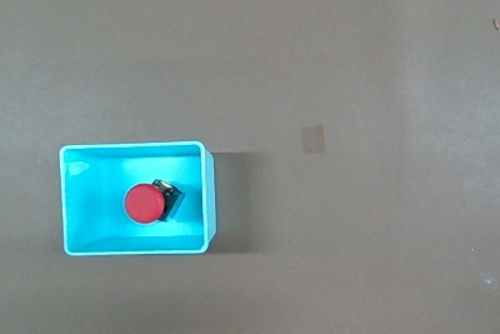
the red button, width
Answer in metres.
Approximately 0.036m
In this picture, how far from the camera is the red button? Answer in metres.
Approximately 0.453m
